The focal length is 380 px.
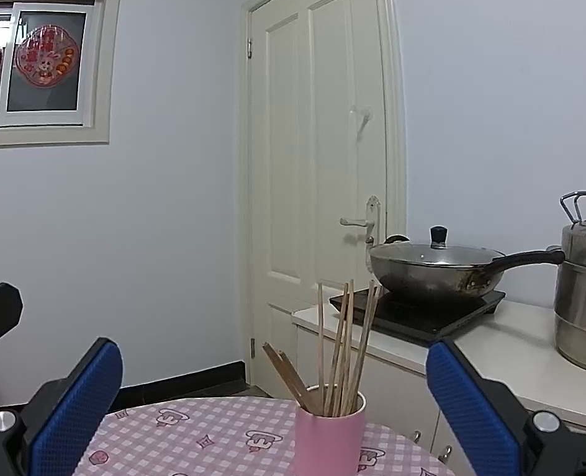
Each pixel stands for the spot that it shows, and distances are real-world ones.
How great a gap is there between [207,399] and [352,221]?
2.781ft

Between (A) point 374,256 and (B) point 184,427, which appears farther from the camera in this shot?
(A) point 374,256

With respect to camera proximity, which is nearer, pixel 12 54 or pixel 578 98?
pixel 578 98

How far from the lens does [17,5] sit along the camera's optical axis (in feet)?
3.945

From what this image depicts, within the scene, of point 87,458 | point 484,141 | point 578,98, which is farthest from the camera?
point 484,141

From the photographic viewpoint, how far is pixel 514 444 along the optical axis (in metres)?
0.068

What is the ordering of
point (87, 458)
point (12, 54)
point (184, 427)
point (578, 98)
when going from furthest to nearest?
point (12, 54)
point (578, 98)
point (184, 427)
point (87, 458)

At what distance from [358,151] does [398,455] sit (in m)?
1.036

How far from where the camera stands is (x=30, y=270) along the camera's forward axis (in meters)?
1.342

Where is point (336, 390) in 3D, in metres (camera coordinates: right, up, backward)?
(0.054, -0.184, -0.440)

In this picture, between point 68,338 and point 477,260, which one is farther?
point 68,338

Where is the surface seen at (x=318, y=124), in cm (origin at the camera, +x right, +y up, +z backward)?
(10.2, 43.7, -144.0)

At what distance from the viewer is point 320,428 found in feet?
1.228

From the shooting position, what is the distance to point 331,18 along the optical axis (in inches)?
52.05

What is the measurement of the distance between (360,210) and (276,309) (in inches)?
27.08

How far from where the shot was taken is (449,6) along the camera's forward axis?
93.5cm

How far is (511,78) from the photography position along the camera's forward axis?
0.836 metres

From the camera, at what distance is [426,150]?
108.3 cm

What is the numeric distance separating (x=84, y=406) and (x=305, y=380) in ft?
2.598

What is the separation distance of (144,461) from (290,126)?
1404 mm

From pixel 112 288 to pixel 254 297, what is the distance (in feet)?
2.273

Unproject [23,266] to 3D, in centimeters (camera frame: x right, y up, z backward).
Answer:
(-112.5, -12.5, -132.2)

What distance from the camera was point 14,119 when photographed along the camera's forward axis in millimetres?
1303
